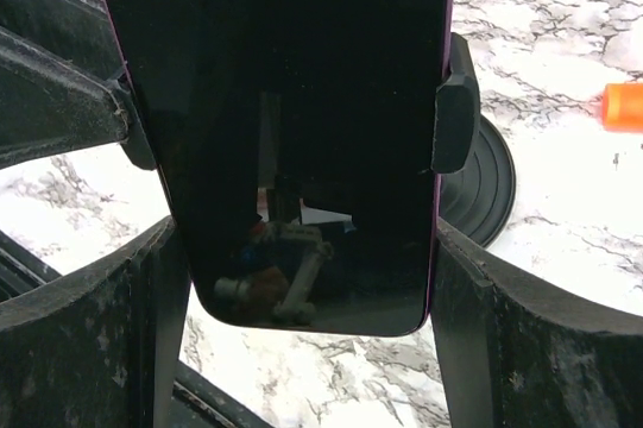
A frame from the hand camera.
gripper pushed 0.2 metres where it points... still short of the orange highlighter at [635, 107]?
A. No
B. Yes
A.
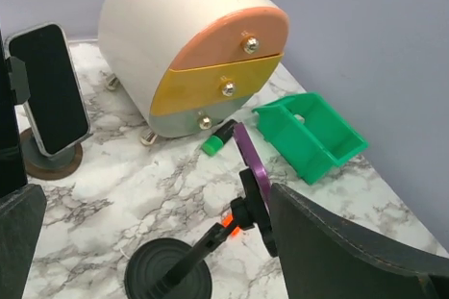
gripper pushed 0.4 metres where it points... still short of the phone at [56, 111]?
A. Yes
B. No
B.
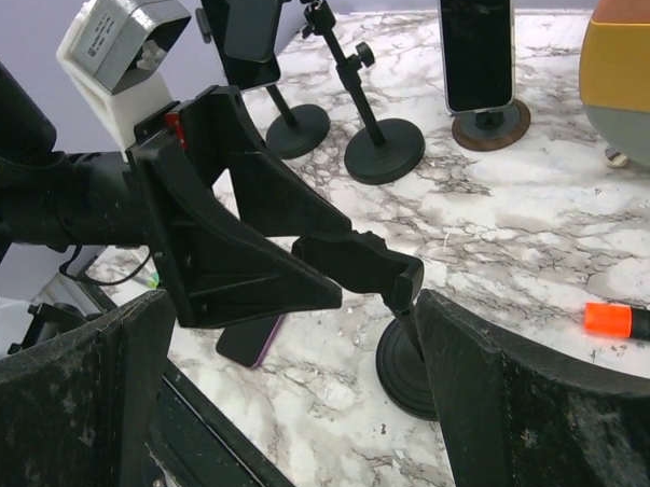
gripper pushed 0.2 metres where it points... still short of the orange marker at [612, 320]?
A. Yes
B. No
B.
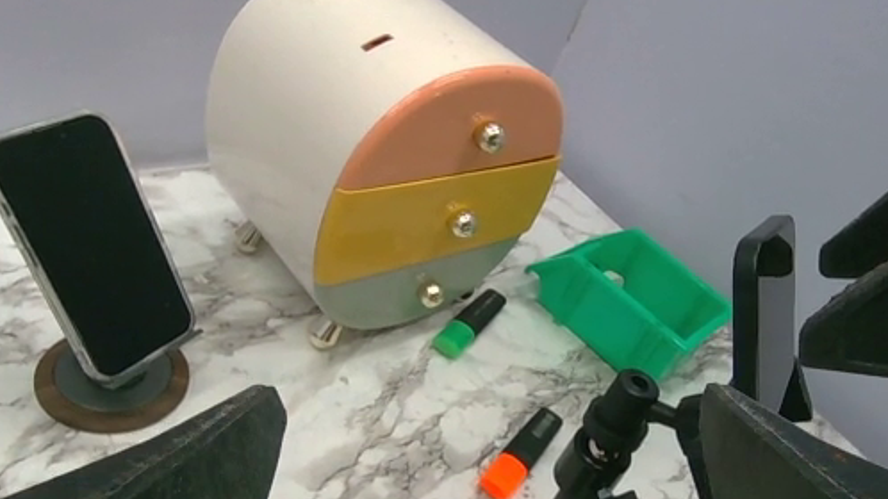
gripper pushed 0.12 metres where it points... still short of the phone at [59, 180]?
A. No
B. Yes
B.
